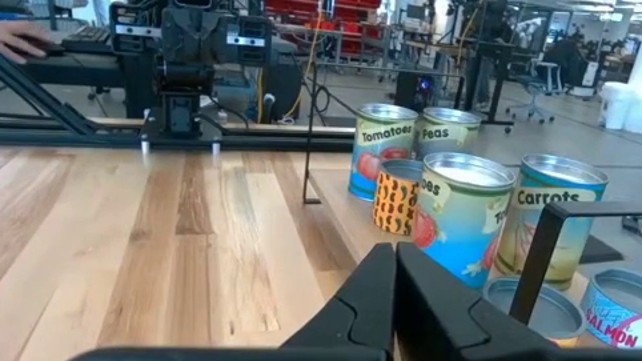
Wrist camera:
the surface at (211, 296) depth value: 38.2 cm
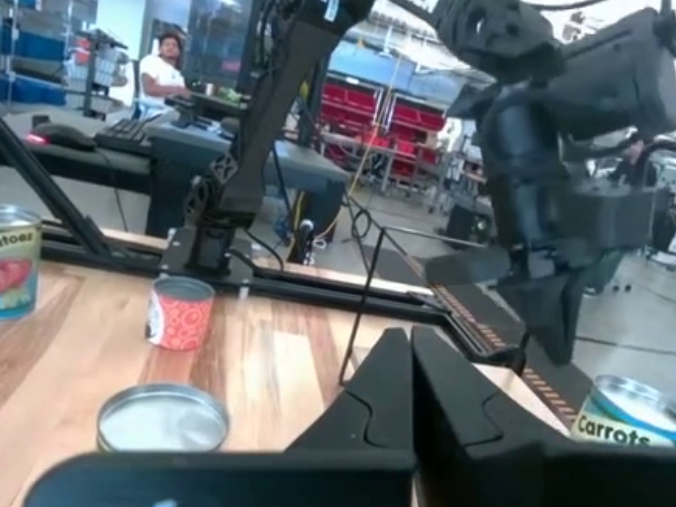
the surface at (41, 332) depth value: 50.0 cm
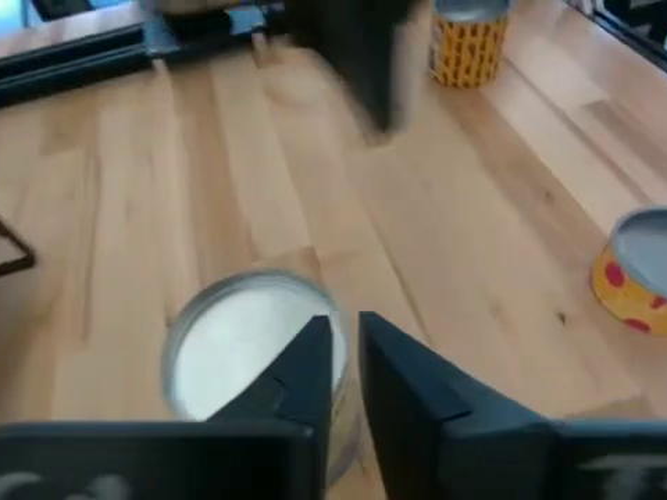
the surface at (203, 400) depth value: 14.7 cm
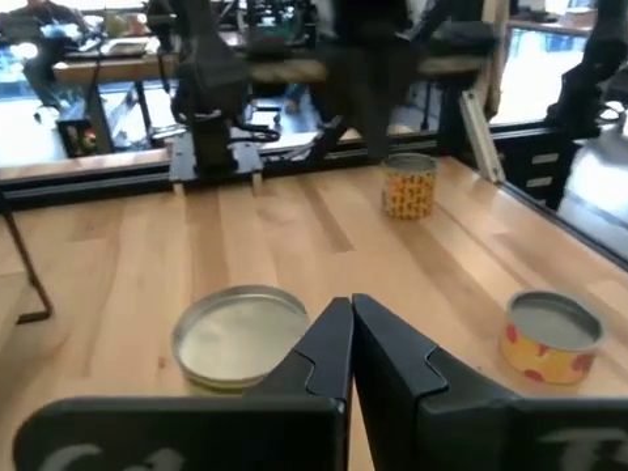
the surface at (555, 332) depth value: 30.1 cm
